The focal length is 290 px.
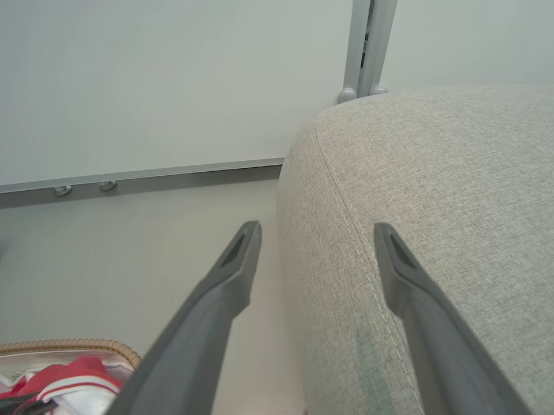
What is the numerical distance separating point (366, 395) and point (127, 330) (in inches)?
18.02

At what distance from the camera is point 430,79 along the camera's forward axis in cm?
57.5

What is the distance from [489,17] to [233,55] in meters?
0.500

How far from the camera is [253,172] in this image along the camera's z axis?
758 millimetres

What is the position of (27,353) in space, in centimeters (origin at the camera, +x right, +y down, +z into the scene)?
(-28.2, 16.6, 33.5)

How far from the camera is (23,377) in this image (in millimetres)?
339

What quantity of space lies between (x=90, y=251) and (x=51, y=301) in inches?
4.34

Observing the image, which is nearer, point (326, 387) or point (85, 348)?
point (326, 387)

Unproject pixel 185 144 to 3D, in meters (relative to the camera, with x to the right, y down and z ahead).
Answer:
(-0.192, -0.133, 0.621)

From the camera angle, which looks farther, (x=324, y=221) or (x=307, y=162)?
(x=307, y=162)

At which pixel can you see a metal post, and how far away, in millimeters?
(372, 45), 517 millimeters

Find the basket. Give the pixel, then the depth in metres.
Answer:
(53,345), 0.331 metres

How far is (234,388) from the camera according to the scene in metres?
0.417

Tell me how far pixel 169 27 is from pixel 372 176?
442mm

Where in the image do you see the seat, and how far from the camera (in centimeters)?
(486, 230), 15.8 centimeters

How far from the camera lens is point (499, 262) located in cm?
14.4

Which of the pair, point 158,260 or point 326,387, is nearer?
point 326,387

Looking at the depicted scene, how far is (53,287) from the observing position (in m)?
0.550

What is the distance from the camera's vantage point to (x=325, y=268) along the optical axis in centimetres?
20.9

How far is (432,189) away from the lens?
0.188 m
